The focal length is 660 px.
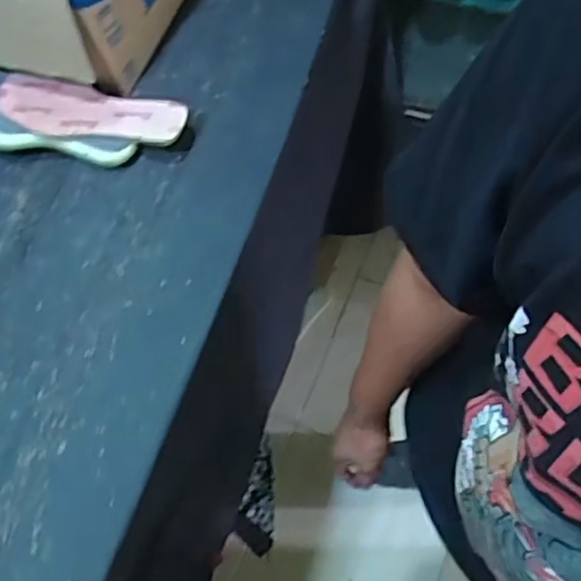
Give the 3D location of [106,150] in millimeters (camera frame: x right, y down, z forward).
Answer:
(-211, -162, 771)

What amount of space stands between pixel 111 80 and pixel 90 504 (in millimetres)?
473

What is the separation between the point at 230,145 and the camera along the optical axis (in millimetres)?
812

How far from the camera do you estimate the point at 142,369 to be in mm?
689

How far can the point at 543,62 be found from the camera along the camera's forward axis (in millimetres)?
266

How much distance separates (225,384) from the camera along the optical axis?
111.0 cm

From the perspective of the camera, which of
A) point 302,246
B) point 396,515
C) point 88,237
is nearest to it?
point 88,237

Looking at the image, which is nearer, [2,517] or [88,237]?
[2,517]

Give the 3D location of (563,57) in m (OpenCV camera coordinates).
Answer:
(0.108, -0.092, 0.251)

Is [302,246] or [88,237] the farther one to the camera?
[302,246]

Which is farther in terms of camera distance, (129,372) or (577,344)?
(129,372)

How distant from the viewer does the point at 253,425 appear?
49.10 inches

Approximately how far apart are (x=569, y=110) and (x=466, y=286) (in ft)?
0.50

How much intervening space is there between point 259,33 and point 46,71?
0.889ft

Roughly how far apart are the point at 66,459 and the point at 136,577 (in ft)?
1.39

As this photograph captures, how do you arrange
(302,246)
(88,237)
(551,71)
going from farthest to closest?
(302,246) → (88,237) → (551,71)

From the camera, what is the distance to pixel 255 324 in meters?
1.10

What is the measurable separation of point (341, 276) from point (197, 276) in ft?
3.10

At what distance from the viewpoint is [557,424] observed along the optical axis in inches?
11.31

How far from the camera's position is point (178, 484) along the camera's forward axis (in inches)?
42.06

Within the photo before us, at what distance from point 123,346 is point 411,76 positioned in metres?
0.75

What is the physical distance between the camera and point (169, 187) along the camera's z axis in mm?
770

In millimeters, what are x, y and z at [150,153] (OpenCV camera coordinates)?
(-162, -159, 774)
